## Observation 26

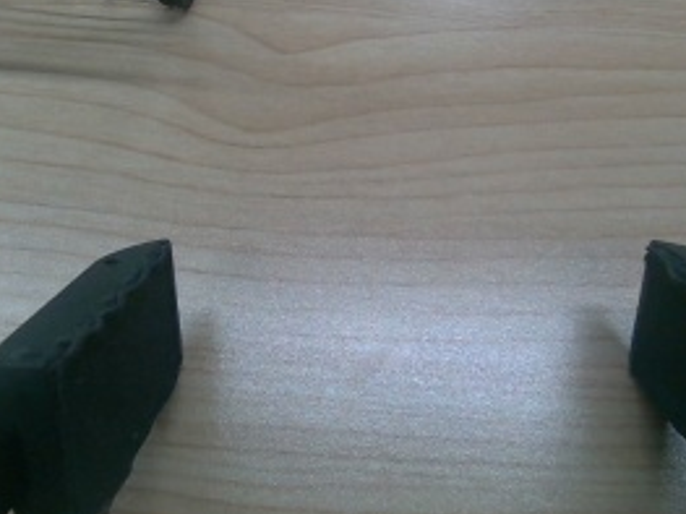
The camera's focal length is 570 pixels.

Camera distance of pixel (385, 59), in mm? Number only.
138
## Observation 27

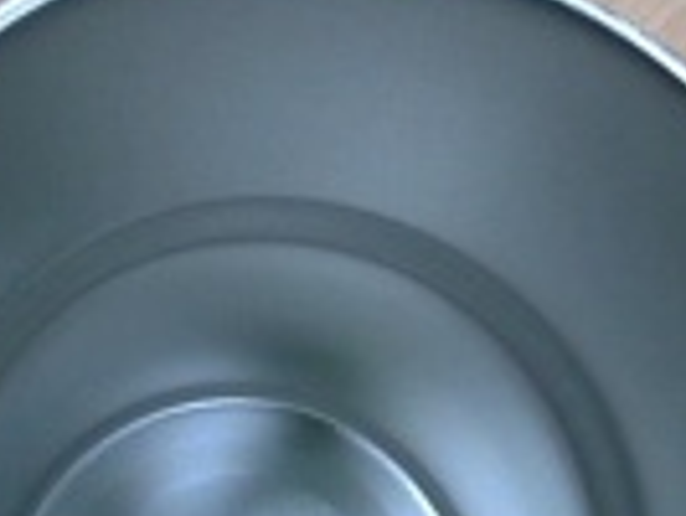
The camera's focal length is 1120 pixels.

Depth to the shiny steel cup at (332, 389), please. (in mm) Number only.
122
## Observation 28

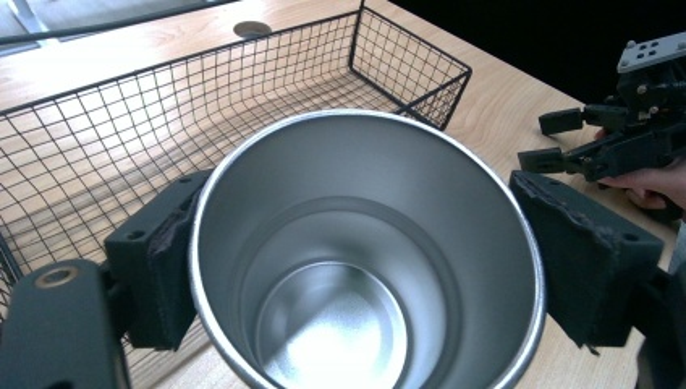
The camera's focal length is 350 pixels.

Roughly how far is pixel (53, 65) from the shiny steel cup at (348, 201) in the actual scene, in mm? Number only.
420
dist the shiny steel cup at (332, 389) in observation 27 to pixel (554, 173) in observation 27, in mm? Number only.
36
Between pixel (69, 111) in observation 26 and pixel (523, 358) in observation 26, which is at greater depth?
pixel (69, 111) in observation 26
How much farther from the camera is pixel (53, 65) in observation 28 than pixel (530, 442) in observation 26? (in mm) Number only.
266
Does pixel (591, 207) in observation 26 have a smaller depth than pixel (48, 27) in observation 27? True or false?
False.
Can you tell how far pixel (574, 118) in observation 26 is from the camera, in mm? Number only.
130
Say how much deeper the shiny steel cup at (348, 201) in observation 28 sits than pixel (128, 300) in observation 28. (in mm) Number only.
45
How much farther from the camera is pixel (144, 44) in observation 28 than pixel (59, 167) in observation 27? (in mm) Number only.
319
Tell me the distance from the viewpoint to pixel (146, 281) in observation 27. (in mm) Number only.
109
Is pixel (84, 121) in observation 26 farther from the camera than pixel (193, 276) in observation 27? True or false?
True.
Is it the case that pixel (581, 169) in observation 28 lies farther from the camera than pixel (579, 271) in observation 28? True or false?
True.
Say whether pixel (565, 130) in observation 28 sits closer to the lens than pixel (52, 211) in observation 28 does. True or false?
False.
